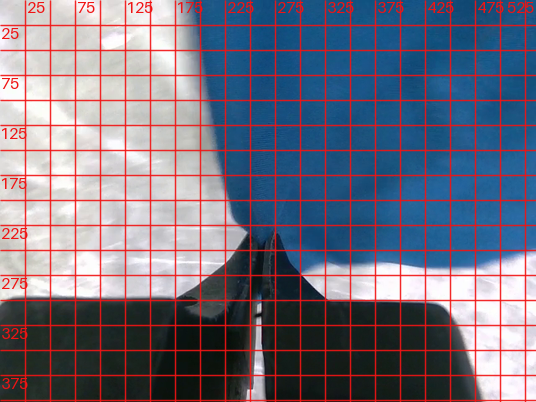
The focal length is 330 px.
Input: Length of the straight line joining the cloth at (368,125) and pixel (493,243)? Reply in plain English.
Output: About 4.3 inches.
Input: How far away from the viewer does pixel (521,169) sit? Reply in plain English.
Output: Approximately 6.8 inches.
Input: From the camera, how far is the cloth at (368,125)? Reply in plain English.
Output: 6.4 inches, roughly.
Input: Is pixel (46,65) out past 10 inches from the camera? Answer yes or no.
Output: no
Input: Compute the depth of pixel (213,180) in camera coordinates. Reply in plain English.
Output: Around 6.8 inches.
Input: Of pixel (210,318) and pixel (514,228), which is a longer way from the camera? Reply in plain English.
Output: Pixel (514,228) is deeper.
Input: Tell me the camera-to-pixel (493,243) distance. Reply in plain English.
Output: That's 7.7 inches.
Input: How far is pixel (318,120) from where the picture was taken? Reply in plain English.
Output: I'd say 6.3 inches.
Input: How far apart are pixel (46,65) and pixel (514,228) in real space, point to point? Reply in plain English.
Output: 10.2 inches
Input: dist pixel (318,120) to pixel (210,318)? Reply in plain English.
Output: About 5.2 inches apart.
